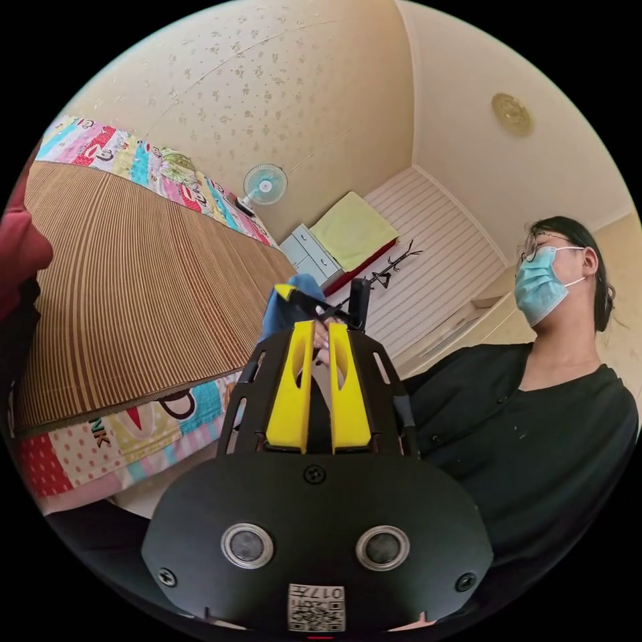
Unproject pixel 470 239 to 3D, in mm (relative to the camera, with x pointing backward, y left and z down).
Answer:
(-2423, -2509, -1521)

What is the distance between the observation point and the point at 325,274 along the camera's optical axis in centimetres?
244.6

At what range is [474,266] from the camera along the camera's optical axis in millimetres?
2444

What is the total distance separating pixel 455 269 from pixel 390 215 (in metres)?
1.382

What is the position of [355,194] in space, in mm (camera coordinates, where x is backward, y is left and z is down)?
(-2460, -490, -2052)

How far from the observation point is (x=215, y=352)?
0.445 m

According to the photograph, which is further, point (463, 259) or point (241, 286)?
point (463, 259)

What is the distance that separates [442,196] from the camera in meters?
2.480

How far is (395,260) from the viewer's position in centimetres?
263.6

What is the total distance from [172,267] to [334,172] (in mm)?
2528

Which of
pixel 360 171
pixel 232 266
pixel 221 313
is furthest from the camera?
pixel 360 171

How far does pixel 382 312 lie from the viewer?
2830 millimetres

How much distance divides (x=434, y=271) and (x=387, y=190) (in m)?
1.664

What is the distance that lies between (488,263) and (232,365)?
3.808 meters

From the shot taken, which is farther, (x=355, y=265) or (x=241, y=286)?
(x=355, y=265)

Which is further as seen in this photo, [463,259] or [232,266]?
[463,259]

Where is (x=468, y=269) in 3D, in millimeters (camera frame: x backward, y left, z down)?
(-2473, -2383, -971)

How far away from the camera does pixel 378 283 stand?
108.72 inches

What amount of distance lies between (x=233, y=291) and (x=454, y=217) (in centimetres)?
362.8

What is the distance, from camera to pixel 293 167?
1628 mm

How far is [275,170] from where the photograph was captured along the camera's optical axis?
1.290 m

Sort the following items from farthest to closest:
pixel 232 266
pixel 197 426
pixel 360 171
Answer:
pixel 360 171, pixel 232 266, pixel 197 426

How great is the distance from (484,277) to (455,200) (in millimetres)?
1471
